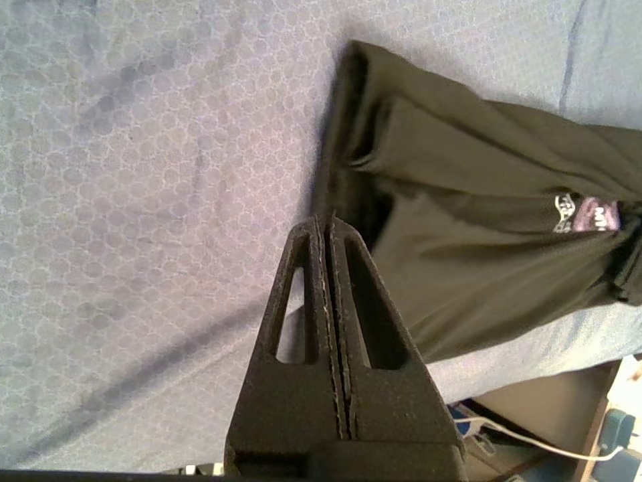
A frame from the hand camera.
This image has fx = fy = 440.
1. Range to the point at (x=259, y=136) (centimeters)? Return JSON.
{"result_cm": 21.3}
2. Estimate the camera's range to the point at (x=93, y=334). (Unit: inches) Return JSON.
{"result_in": 7.3}
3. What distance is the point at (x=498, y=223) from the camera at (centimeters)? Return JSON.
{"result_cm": 34.5}
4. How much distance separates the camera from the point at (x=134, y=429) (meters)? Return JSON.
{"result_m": 0.213}
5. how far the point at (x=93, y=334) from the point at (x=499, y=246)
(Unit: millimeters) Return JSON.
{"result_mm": 296}
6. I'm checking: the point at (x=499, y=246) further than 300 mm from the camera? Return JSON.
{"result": true}
